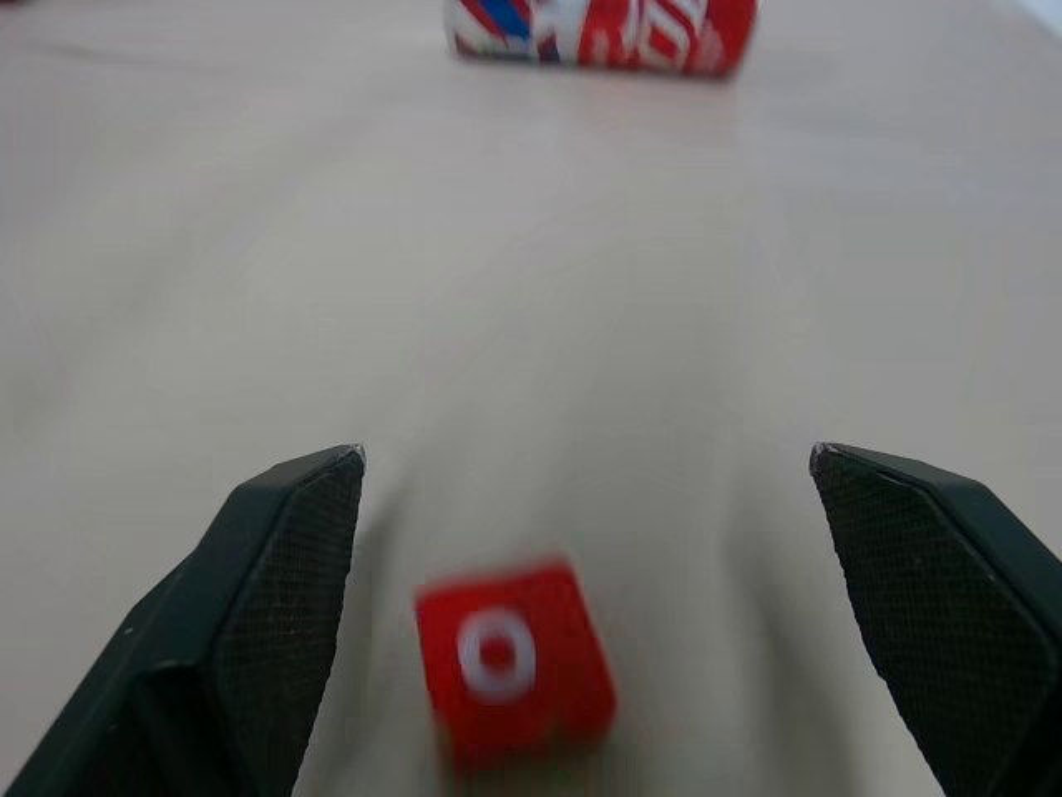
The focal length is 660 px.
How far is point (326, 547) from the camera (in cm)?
8.5
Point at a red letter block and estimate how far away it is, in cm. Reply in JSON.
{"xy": [515, 660], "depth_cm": 9.9}
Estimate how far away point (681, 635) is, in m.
0.111
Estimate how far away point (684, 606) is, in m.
0.114
